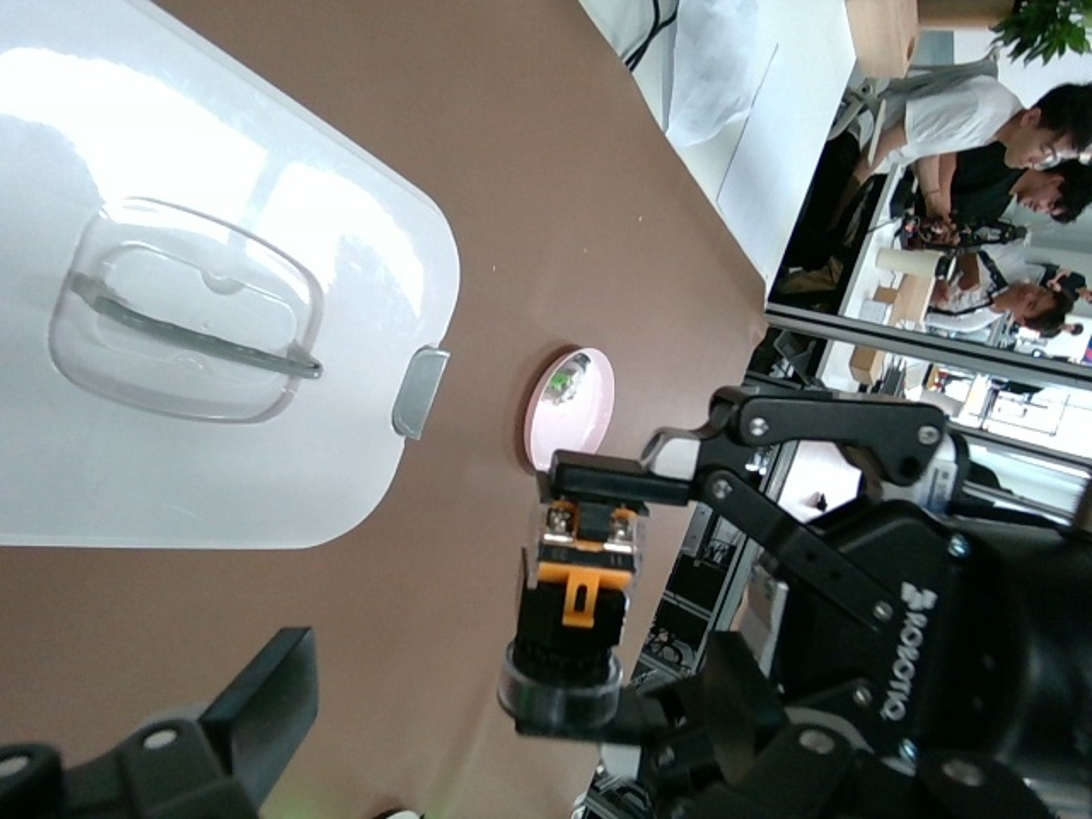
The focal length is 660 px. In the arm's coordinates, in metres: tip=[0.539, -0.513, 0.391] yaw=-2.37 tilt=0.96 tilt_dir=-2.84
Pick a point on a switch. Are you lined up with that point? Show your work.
Switch: at (579, 589)
Going straight down, the gripper lands at: (114, 418)
Offset right in the image ≈ 0.026 m
Offset up in the image ≈ 0.008 m (as if seen from straight overhead; perspective puts the point's pixel below the landing spot)
Image right, in the arm's axes = (cos(yaw), sin(yaw)) = (cos(-2.37), sin(-2.37)) = (-0.717, -0.697)
Image up, in the arm's axes = (-sin(yaw), cos(yaw)) = (0.697, -0.717)
Move = offset right × image right + offset up × image up = 0.026 × (-0.717, -0.697) + 0.008 × (0.697, -0.717) = (-0.013, -0.024) m
New position = tip + move = (0.539, -0.513) + (-0.013, -0.024) = (0.526, -0.537) m
Length of the move = √((-0.013)² + (-0.024)²) = 0.027 m
Lined up (within 0.02 m)? 0.027 ≥ 0.02, so no
